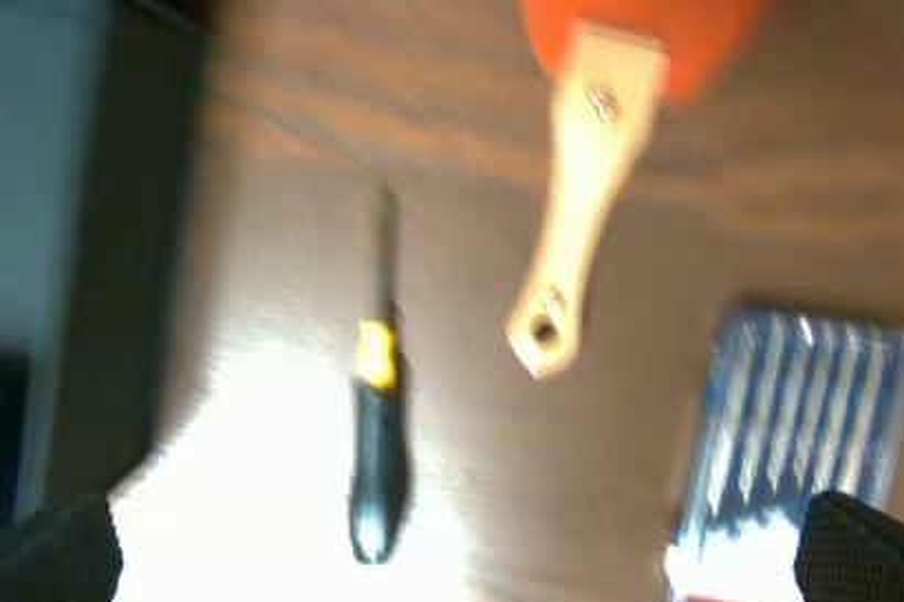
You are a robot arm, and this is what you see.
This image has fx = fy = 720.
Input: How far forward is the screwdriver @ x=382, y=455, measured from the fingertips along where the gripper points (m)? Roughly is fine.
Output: About 0.16 meters
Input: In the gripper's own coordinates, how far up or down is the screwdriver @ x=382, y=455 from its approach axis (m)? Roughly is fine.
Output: Down: 0.10 meters
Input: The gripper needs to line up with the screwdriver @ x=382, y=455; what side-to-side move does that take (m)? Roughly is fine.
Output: Left: 0.03 meters
